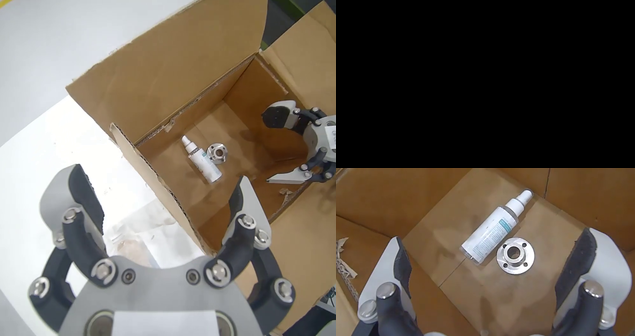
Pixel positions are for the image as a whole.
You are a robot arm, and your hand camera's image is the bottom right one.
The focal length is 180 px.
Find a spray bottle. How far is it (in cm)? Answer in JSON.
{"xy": [493, 229], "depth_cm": 25.9}
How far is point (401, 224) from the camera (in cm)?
29.6
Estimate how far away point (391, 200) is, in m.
0.255
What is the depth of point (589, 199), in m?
0.209
